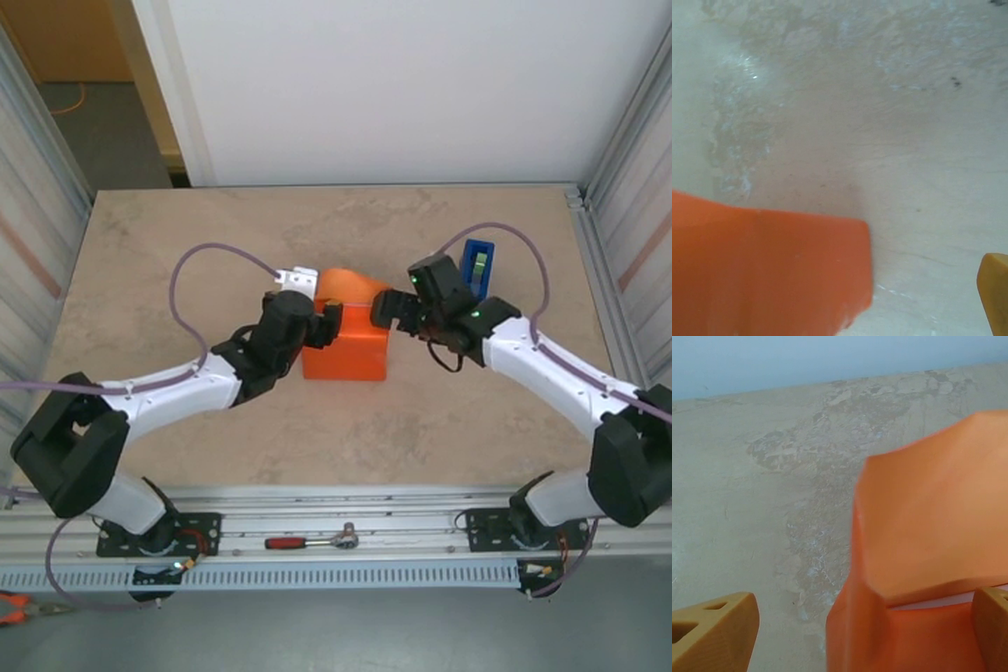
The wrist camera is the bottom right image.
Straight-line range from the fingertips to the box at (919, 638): 22 mm.
